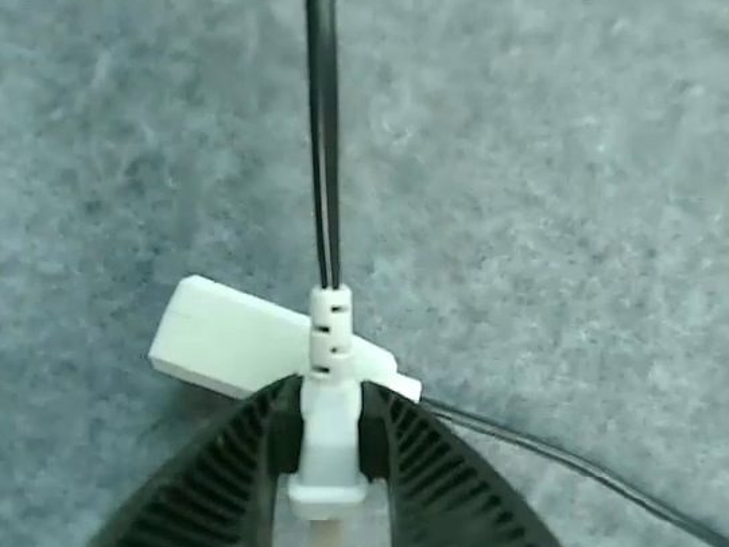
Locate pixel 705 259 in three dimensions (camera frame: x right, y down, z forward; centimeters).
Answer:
(9.1, -0.4, 16.0)

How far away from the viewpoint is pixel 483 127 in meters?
0.164

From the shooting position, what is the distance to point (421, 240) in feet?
0.512

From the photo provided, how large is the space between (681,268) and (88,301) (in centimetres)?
15.0

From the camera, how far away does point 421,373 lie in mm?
149

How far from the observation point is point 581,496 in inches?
5.71

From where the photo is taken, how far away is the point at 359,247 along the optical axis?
0.155 metres

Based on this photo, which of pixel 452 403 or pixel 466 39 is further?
pixel 466 39

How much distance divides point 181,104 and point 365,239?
0.195 feet

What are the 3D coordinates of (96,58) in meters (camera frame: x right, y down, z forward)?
(-0.069, -0.056, 0.161)

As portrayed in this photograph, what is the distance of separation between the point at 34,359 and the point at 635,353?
5.77 inches

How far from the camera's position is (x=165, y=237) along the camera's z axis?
152 mm

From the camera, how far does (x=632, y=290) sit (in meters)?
0.157

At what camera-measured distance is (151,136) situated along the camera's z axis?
158 mm

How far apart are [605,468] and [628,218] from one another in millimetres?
65

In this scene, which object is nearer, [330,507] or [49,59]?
[330,507]

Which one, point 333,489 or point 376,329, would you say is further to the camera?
point 376,329

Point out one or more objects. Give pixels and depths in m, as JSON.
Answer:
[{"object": "white two-prong plug", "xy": [326, 452], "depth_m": 0.115}, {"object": "loose white outlet block", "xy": [225, 337], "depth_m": 0.144}]
